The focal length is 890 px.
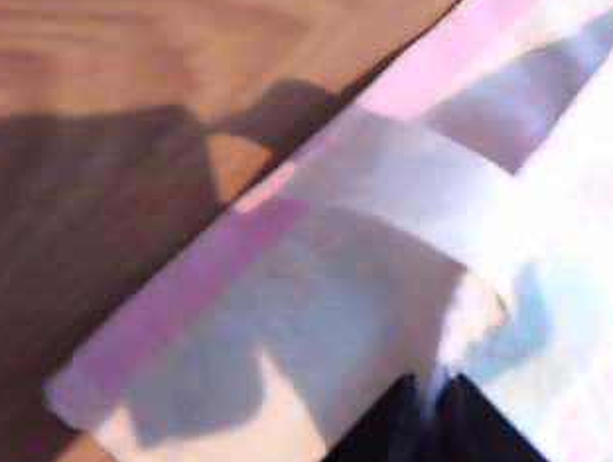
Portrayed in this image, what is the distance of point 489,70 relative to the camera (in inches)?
9.11

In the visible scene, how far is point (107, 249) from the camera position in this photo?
0.634ft

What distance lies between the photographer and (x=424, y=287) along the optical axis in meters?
0.212

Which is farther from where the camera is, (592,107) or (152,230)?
(592,107)

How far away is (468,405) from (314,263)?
9.1 centimetres

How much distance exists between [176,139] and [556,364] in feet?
0.368

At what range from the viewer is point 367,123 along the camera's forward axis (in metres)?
0.209

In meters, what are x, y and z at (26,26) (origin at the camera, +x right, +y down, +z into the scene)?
(-0.056, -0.042, 0.188)

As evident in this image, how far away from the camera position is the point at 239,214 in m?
0.201

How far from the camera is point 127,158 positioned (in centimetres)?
19.5

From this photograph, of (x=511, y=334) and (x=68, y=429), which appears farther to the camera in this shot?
(x=511, y=334)

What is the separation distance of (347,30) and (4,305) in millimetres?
99

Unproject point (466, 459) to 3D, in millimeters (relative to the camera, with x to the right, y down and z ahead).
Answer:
(19, 27, 104)

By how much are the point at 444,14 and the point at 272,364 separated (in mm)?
99

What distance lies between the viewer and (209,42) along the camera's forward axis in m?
0.203

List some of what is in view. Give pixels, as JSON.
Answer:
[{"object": "white tag", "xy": [407, 184]}]

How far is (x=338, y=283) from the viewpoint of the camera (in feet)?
0.674
